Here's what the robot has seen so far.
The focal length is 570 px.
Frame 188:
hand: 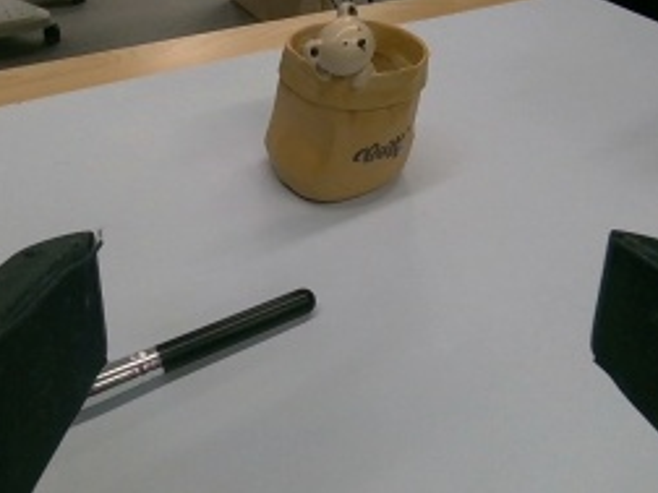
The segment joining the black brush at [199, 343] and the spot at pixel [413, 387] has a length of nine centimetres.
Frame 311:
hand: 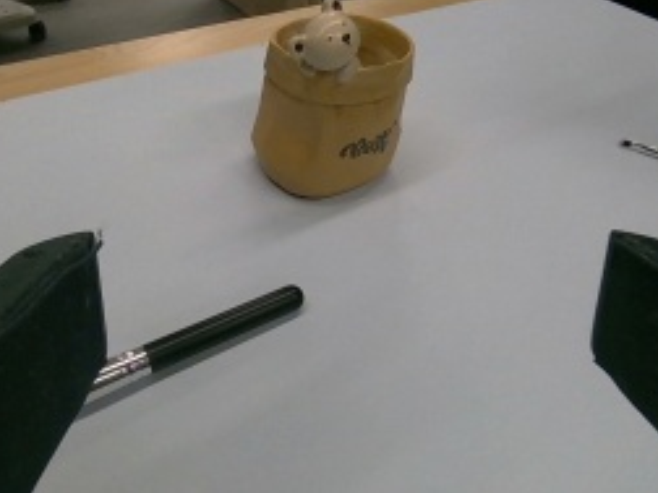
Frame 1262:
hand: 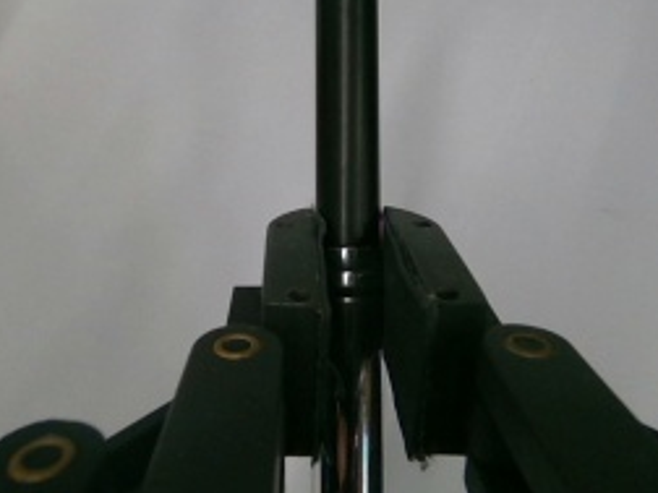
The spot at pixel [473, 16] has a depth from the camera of twenty-one centimetres.
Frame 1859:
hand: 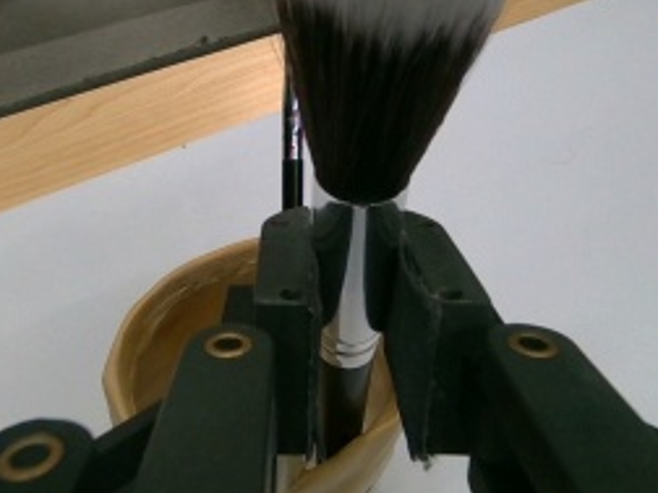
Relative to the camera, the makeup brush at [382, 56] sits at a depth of seven centimetres.
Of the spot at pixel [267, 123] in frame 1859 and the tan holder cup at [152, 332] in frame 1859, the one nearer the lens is the tan holder cup at [152, 332] in frame 1859.
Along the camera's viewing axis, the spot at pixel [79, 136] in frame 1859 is thirty-one centimetres out.
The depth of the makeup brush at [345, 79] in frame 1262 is nine centimetres.
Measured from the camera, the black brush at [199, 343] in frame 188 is twenty-three centimetres away.
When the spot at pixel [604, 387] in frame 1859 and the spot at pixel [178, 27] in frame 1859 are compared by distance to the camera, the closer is the spot at pixel [604, 387] in frame 1859.
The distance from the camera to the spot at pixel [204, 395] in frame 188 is twenty-two centimetres.
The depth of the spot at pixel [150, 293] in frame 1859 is fourteen centimetres.
